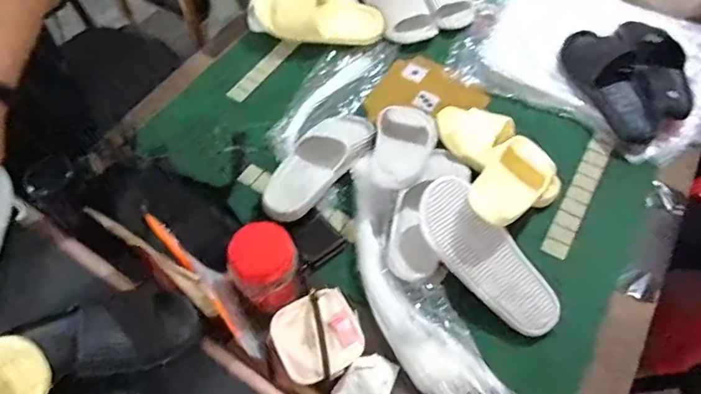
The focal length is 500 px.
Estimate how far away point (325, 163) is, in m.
0.840
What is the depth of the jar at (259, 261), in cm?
70.8
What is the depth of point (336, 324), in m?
0.668
